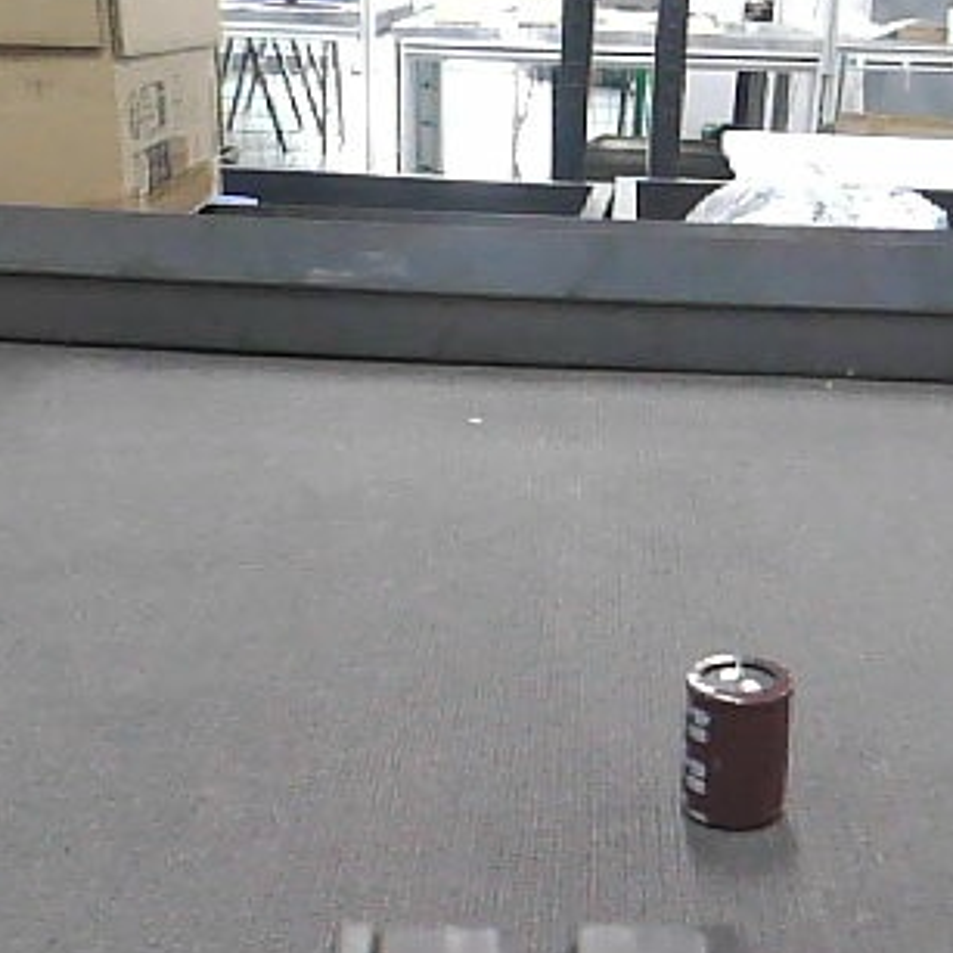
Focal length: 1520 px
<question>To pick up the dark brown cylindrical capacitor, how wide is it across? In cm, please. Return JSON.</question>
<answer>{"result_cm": 2.7}</answer>
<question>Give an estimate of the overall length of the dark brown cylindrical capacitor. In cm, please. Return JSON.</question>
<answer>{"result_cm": 4.8}</answer>
